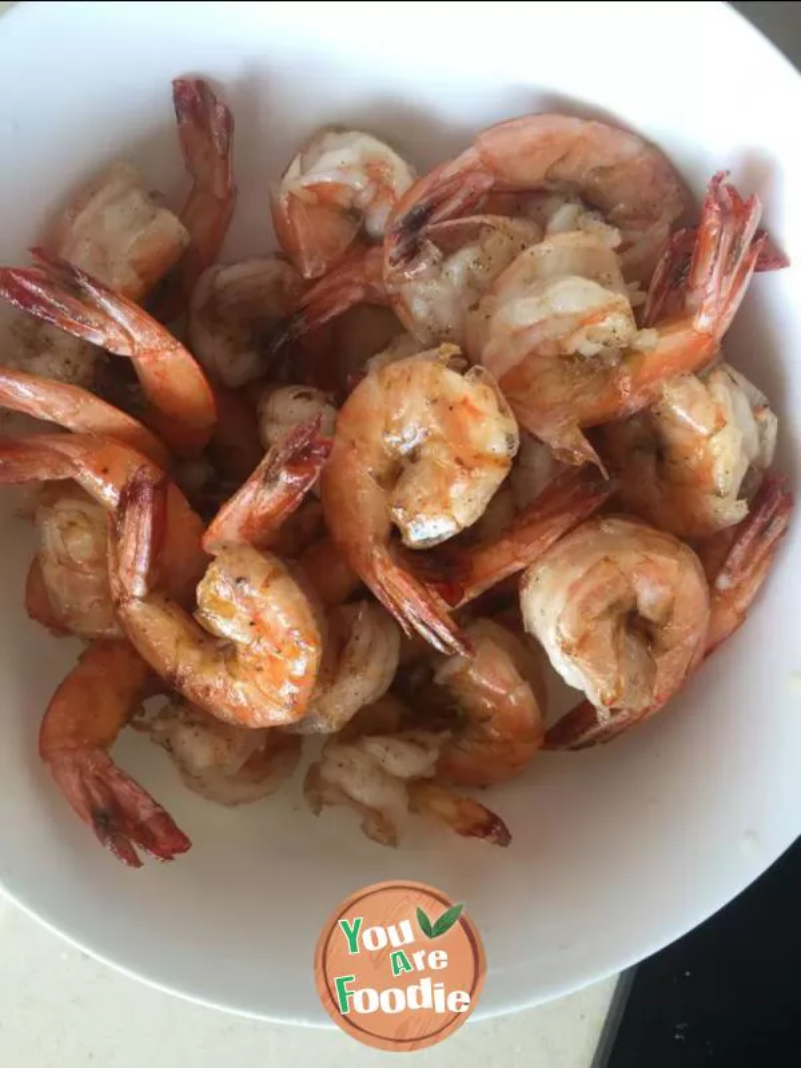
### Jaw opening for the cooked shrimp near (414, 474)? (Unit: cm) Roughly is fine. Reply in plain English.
Looks like 3 cm.

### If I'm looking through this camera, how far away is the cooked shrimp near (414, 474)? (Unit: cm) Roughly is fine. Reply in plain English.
The depth is 34 cm.

